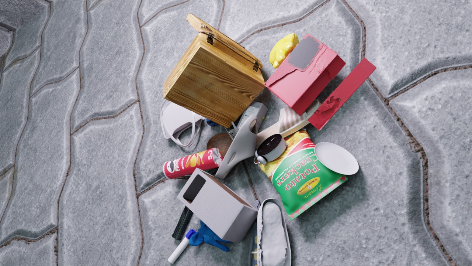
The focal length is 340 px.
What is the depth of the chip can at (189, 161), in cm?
121.9
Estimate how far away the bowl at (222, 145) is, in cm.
124.4
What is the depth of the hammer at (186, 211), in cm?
122.5
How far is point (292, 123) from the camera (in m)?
1.094
